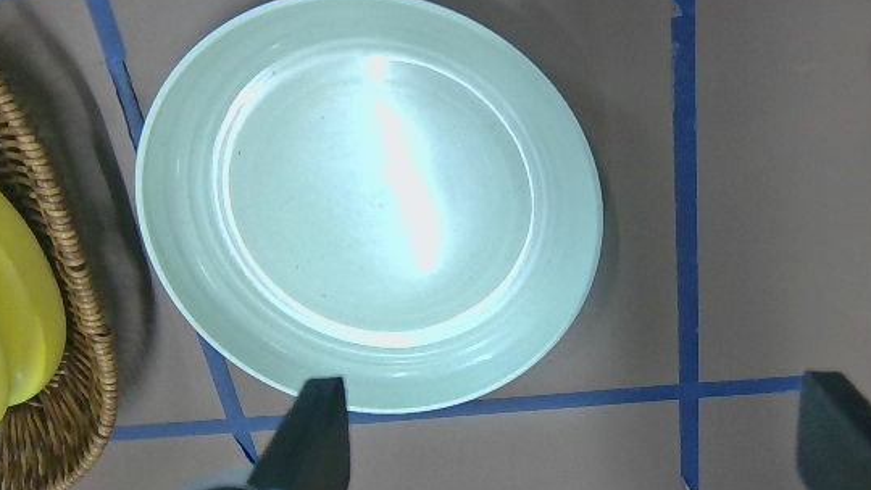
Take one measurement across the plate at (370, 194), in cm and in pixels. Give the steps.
Physical span ≈ 19.5 cm
Opposite edges: (143, 139), (597, 261)
Apparent span = √((597 − 143)² + (261 − 139)²) = 470 px
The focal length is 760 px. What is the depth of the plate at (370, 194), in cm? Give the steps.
Distance = focal length × physical span ÷ apparent span = 760 × 19.5 ÷ 470 = 31.5 cm
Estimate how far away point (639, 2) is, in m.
0.303
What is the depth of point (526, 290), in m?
0.347
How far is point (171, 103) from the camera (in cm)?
30.2
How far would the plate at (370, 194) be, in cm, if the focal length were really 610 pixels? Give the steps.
Distance = focal length × physical span ÷ apparent span = 610 × 19.5 ÷ 470 = 25.3 cm
